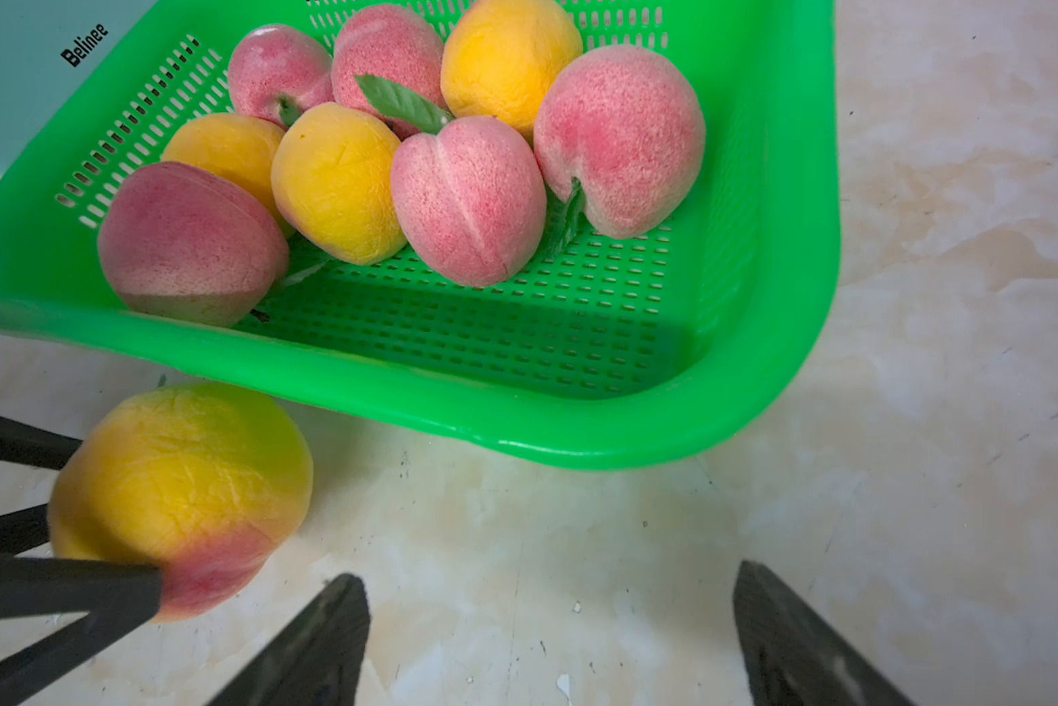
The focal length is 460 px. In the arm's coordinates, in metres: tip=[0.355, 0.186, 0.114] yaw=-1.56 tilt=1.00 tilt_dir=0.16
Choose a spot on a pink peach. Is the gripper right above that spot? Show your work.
Pink peach: at (620, 118)
Spot straight below the gripper: (610, 610)
Error right in the image: about 0.024 m
Error up in the image: about 0.170 m
Image right, in the arm's axes = (cos(yaw), sin(yaw)) = (cos(-1.56), sin(-1.56)) = (0.011, -1.000)
Image up, in the arm's axes = (-sin(yaw), cos(yaw)) = (1.000, 0.011)
Move = error right * image right + error up * image up = 0.024 * (0.011, -1.000) + 0.170 * (1.000, 0.011) = (0.170, -0.022) m
Target = tip + move = (0.355, 0.186) + (0.170, -0.022) = (0.525, 0.164) m
Distance to move = sqrt(0.170^2 + (-0.022)^2) = 0.171 m
Lined up (within 0.02 m)? 0.171 >= 0.02, so no
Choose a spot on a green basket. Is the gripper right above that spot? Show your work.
Green basket: at (607, 363)
Spot straight below the gripper: (610, 610)
Error right in the image: about 0.005 m
Error up in the image: about 0.097 m
Image right, in the arm's axes = (cos(yaw), sin(yaw)) = (cos(-1.56), sin(-1.56)) = (0.011, -1.000)
Image up, in the arm's axes = (-sin(yaw), cos(yaw)) = (1.000, 0.011)
Move = error right * image right + error up * image up = 0.005 * (0.011, -1.000) + 0.097 * (1.000, 0.011) = (0.097, -0.004) m
Target = tip + move = (0.355, 0.186) + (0.097, -0.004) = (0.452, 0.182) m
Distance to move = sqrt(0.097^2 + (-0.004)^2) = 0.097 m
Lined up (within 0.02 m)? 0.097 >= 0.02, so no
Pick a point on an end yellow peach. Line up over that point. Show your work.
End yellow peach: at (183, 487)
Spot straight below the gripper: (610, 610)
Error right in the image: about -0.131 m
Error up in the image: about 0.031 m
Image right, in the arm's axes = (cos(yaw), sin(yaw)) = (cos(-1.56), sin(-1.56)) = (0.011, -1.000)
Image up, in the arm's axes = (-sin(yaw), cos(yaw)) = (1.000, 0.011)
Move = error right * image right + error up * image up = -0.131 * (0.011, -1.000) + 0.031 * (1.000, 0.011) = (0.030, 0.131) m
Target = tip + move = (0.355, 0.186) + (0.030, 0.131) = (0.385, 0.317) m
Distance to move = sqrt(0.030^2 + 0.131^2) = 0.134 m
Already lined up (within 0.02 m)? 0.134 >= 0.02, so no
